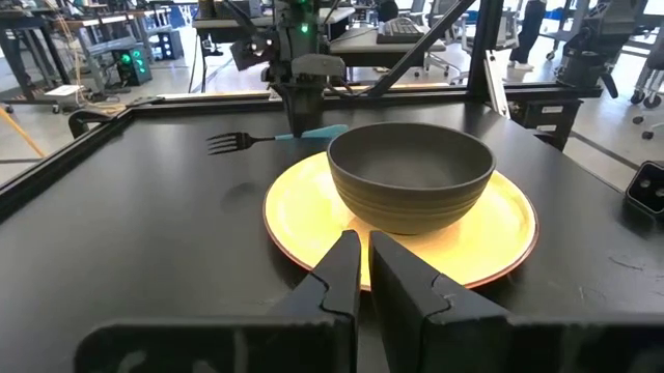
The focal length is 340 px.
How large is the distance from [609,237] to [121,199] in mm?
533

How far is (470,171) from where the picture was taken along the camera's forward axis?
12.97 inches

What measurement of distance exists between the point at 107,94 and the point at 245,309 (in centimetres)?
419.3

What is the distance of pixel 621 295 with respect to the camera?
260mm

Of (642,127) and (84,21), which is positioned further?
(84,21)

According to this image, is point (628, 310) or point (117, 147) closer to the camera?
point (628, 310)

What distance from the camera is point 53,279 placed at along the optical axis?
0.30 metres

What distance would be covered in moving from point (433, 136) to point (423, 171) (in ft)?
0.14

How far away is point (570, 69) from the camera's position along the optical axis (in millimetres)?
714

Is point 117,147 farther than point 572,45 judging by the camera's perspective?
No

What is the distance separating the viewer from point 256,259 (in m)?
0.31

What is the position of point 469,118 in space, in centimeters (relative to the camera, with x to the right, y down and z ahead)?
(24.5, -12.9, 60.8)

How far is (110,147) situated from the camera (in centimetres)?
55.2

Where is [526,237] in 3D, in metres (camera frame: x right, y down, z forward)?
(0.168, 0.042, 0.292)

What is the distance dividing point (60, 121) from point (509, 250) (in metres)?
4.03

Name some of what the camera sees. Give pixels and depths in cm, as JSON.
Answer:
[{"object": "teal-handled fork", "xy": [259, 139], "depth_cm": 53.9}]

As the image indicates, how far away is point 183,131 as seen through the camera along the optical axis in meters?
0.60

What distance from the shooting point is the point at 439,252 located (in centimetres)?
29.8
